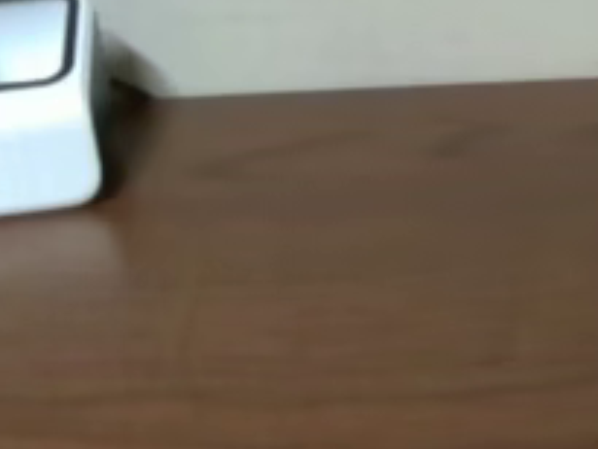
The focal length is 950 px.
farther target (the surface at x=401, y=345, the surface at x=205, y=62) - the surface at x=205, y=62
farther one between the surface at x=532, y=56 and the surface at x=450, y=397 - the surface at x=532, y=56
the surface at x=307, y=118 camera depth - 23 inches
